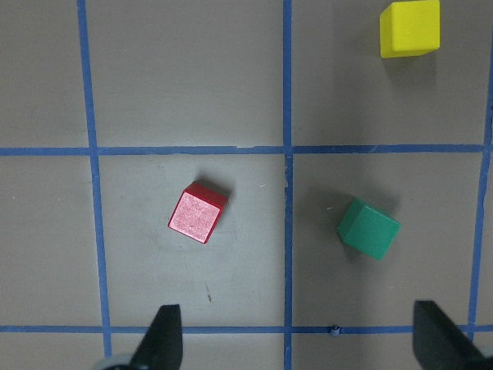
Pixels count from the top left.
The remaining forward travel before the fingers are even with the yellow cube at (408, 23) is 0.26 m.
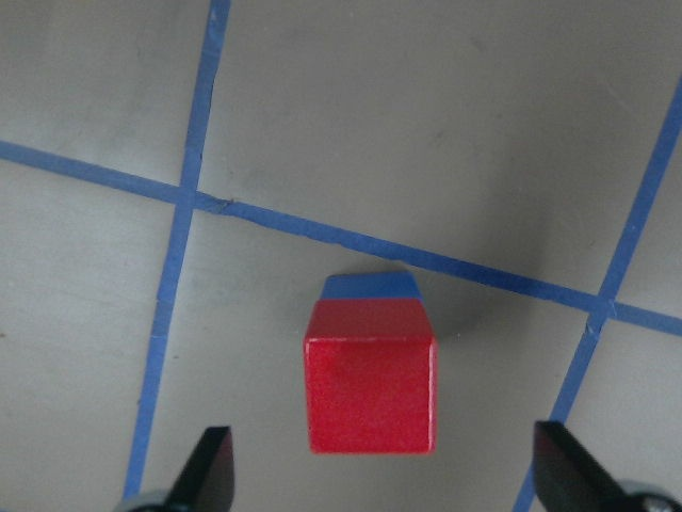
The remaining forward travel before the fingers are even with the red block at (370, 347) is 0.03 m.
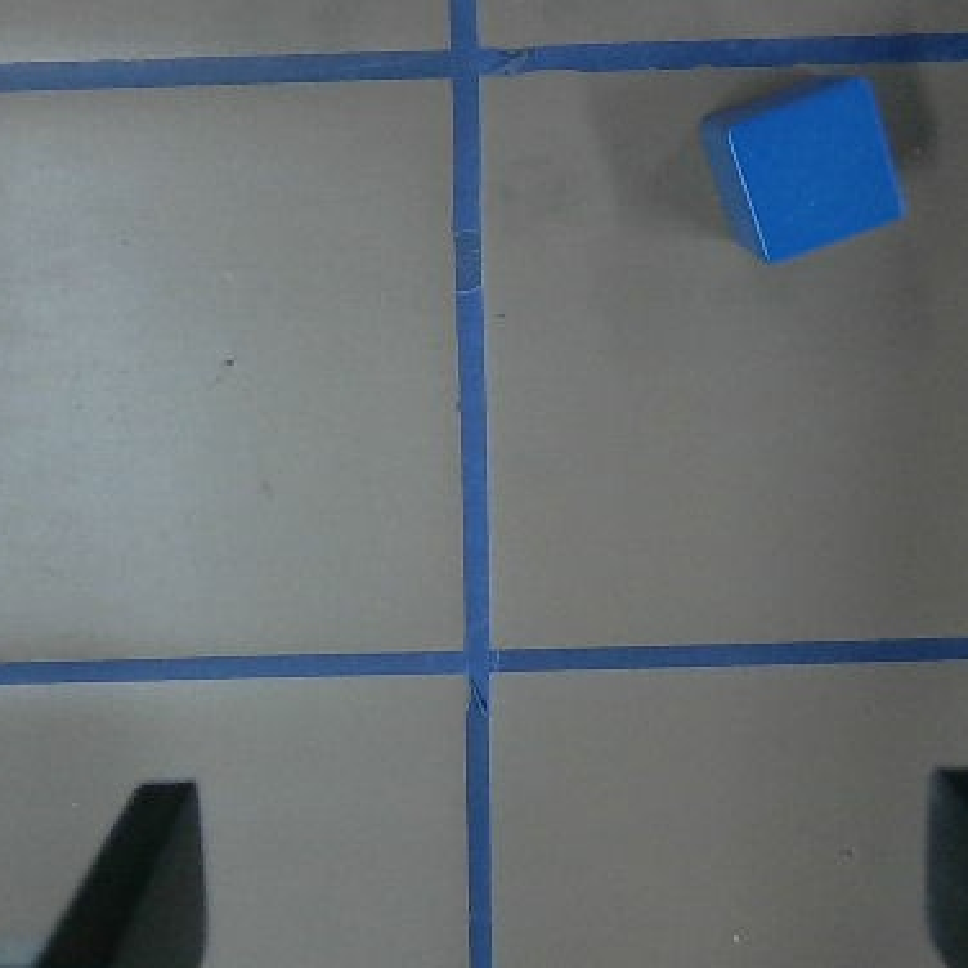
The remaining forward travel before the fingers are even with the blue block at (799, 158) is 0.25 m.
